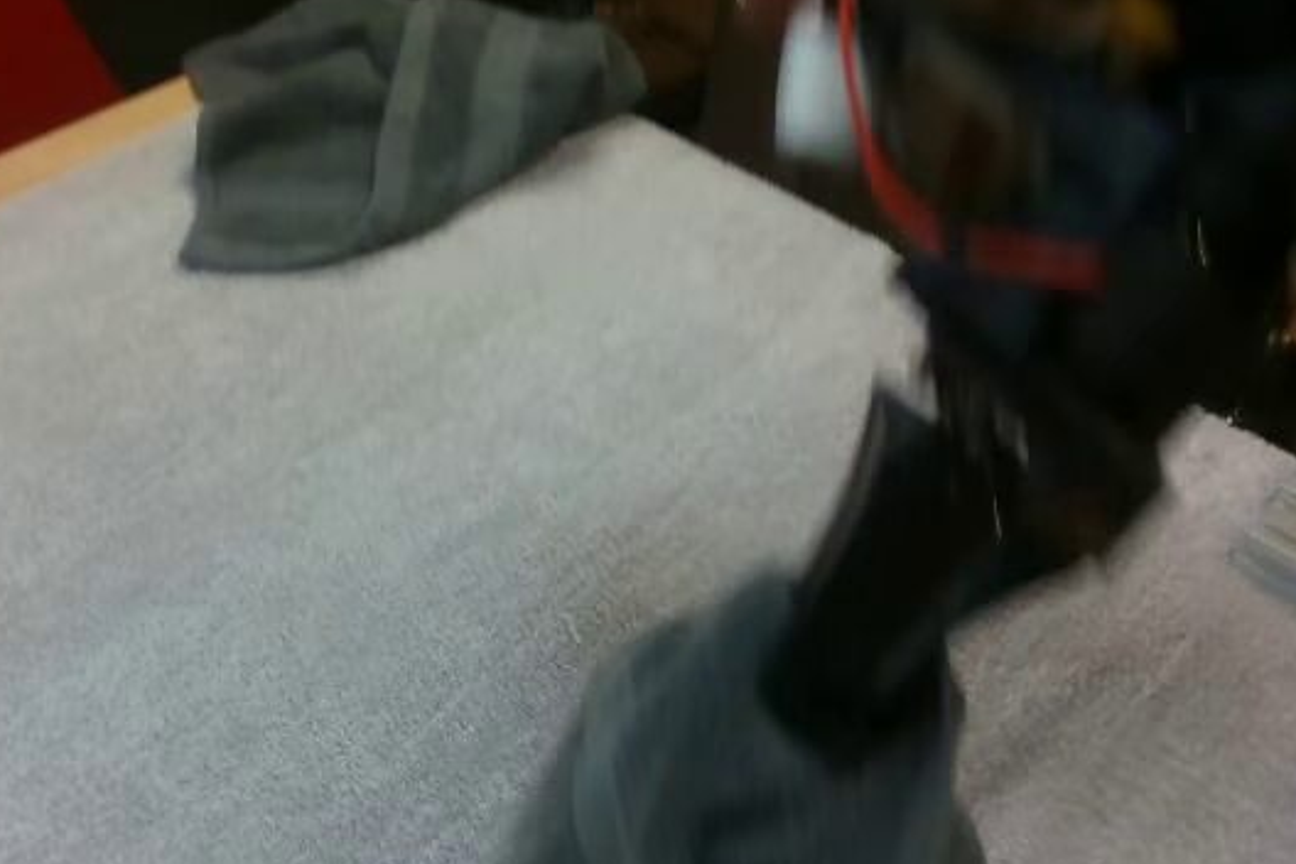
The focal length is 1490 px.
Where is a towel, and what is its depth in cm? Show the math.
Pixel: (369, 109)
Edges: (196, 174), (607, 27)
Size in pixels = √((607 - 196)² + (174 - 27)²) = 436 px
Physical size ≈ 21.7 cm
Distance = focal length × physical size / size in pixels = 1490 × 21.7 / 436 = 74.2 cm
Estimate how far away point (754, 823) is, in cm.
35.7
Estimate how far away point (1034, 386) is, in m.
0.293
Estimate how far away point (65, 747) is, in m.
0.511
